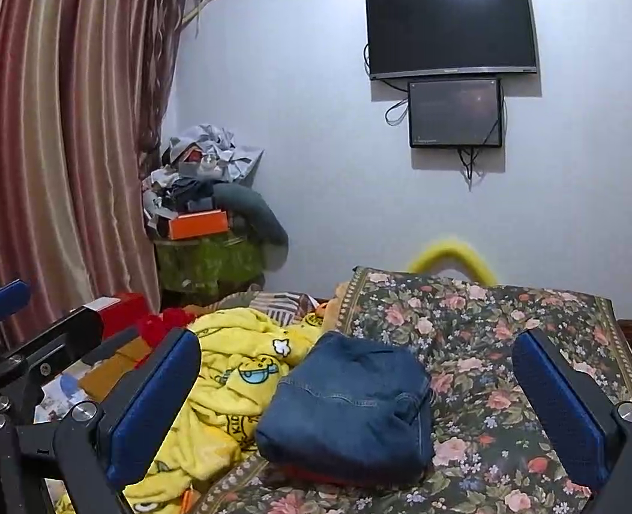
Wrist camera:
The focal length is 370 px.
lens-to-crumpled yellow cartoon-print fleece garment at (x=227, y=372) distance	68.2 centimeters
the floral bedspread at (x=485, y=505) depth	33.1 centimeters
the surface at (x=156, y=343) camera distance	75.4 centimeters
estimated depth of the surface at (x=164, y=209)	179.4 centimeters
depth at the surface at (x=139, y=218)	181.0 centimeters
estimated depth of the surface at (x=429, y=437)	43.9 centimeters
